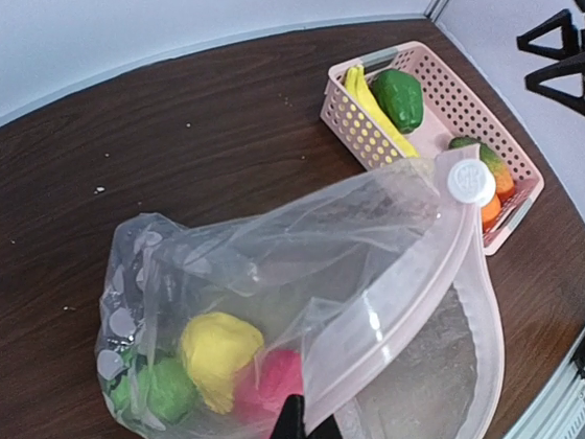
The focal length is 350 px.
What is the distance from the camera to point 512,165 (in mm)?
457

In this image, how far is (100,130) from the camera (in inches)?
15.77

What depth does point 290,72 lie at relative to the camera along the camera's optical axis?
0.505m

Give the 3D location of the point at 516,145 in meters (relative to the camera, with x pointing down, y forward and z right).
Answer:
(-0.111, 0.440, 0.330)

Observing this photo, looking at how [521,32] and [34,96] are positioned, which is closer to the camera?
[34,96]

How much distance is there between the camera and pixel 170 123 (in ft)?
1.394

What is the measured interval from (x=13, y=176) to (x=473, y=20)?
905 millimetres

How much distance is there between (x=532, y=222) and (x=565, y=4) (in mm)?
439

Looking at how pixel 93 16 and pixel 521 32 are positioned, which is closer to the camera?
pixel 93 16

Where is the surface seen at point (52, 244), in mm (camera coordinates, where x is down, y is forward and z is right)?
(26, 333, -270)

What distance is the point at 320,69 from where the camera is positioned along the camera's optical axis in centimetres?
52.0

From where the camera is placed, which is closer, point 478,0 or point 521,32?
point 521,32

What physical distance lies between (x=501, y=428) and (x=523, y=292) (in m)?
0.202

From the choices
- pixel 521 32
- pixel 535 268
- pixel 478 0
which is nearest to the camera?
pixel 535 268

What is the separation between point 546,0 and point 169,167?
2.451 ft

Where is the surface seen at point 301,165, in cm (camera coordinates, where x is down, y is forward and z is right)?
(-6.8, 43.9, 1.1)

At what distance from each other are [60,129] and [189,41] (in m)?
0.242

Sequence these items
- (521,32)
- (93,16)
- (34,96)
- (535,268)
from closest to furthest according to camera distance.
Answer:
(93,16), (34,96), (535,268), (521,32)

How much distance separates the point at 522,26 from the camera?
0.547 metres

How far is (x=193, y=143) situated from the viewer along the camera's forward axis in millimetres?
420

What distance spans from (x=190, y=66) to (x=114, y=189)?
8.69 inches

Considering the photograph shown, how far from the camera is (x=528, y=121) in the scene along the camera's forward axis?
2.050 feet

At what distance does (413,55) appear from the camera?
49.7 cm
